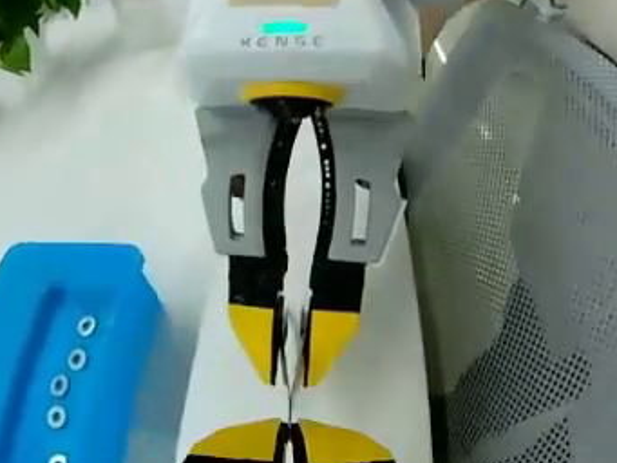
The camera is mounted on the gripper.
i need the depth for the container at pixel (2,433)
=> About 16.7 centimeters.
Less than 20 centimeters between the lens and pixel (265,22)? Return a boolean.
=> True
Which one's nearer, pixel (156,0) or pixel (279,26)?
=> Should be pixel (279,26).
depth of pixel (587,129)
=> 16.9 centimeters or so.
